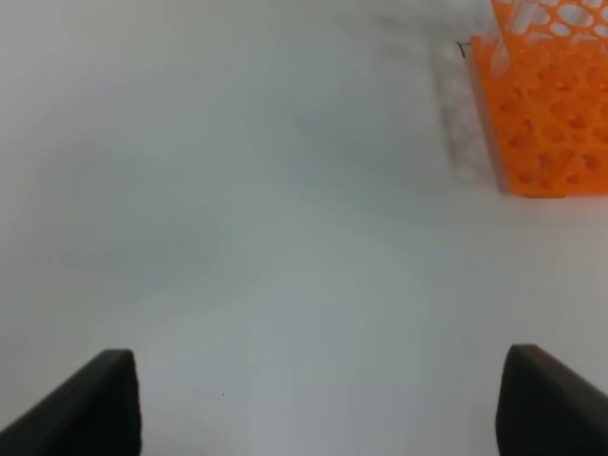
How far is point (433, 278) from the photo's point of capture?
1.358ft

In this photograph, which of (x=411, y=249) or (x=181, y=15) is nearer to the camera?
(x=411, y=249)

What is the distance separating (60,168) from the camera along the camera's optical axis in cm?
43.8

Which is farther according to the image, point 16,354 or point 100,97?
point 100,97

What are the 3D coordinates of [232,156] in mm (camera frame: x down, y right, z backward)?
(-52, -51, -458)

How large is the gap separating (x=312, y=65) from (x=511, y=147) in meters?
0.173

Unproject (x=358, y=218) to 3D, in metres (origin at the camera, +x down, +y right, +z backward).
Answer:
(-0.007, 0.037, -0.436)

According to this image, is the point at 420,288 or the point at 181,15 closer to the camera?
the point at 420,288

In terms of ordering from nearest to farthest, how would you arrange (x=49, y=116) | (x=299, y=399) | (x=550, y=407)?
(x=550, y=407), (x=299, y=399), (x=49, y=116)

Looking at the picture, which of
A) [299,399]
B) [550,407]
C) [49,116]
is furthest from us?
[49,116]

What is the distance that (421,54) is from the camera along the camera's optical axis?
1.775 feet

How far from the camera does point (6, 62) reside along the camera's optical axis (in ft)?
1.623

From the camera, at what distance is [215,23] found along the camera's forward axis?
1.782ft

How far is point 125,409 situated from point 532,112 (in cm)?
37.7

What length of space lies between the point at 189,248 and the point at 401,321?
0.468ft

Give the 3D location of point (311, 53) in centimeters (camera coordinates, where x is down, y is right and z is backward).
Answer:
(-14.4, 0.6, -53.1)

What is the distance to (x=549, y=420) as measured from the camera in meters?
0.103

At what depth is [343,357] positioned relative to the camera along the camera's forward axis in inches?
14.82

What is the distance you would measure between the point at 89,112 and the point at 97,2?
0.428 feet

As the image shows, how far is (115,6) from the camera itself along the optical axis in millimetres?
544

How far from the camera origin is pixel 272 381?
36.4cm

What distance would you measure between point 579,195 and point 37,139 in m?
0.389

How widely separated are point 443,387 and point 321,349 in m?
0.074
